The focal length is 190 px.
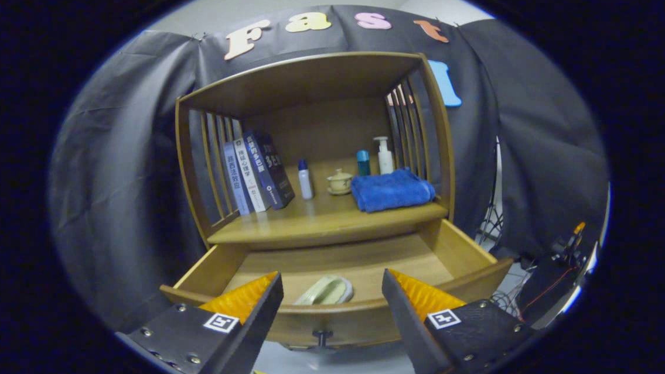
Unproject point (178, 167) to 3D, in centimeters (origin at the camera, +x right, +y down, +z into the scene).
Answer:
(-67.2, -11.9, 63.5)

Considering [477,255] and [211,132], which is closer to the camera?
[477,255]

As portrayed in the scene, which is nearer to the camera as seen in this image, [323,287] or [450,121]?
[323,287]

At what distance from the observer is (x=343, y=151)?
2.196 ft

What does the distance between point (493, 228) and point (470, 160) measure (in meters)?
0.773

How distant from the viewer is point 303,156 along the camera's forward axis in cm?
67.2

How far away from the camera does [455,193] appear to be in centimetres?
77.0

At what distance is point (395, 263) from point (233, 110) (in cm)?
65.8

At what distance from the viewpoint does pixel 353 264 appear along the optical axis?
1.297 feet

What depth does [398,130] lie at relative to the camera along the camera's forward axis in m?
0.612

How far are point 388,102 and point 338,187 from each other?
39.1cm

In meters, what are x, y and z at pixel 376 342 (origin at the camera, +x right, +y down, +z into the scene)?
(0.068, 0.269, 0.191)

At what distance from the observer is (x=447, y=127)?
0.301 meters

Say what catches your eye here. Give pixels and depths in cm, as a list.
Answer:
- single knob (321, 337): 16.5 cm
- stand (490, 218): 95.4 cm
- countertop (317, 221): 39.6 cm
- saucer (339, 182): 57.3 cm

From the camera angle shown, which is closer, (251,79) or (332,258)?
(251,79)

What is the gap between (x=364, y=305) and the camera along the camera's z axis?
0.161 m

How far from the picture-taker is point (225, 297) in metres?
0.081

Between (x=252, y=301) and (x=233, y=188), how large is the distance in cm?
50.2
